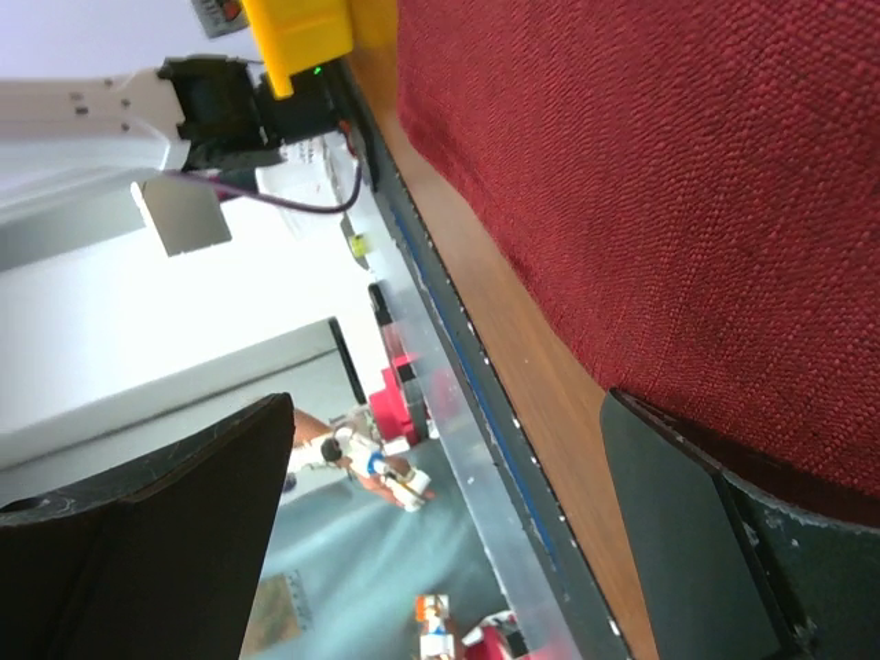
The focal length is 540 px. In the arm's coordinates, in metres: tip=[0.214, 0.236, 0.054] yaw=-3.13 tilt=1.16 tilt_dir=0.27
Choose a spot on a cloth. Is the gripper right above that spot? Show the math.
Cloth: at (667, 161)
Spot straight below the gripper: (587, 344)
Offset right in the picture ≈ -0.004 m
Offset up in the picture ≈ 0.069 m
Picture right, in the arm's axes = (cos(yaw), sin(yaw)) = (cos(-3.13), sin(-3.13)) = (-1.000, -0.012)
Picture up, in the arm's axes = (-sin(yaw), cos(yaw)) = (0.012, -1.000)
Move = offset right · picture right + offset up · picture up = -0.004 · (-1.000, -0.012) + 0.069 · (0.012, -1.000) = (0.005, -0.069) m
Target = tip + move = (0.214, 0.236) + (0.005, -0.069) = (0.219, 0.167) m
Length of the move = √(0.005² + (-0.069)²) = 0.069 m
Lined up (within 0.02 m)? 0.069 ≥ 0.02, so no
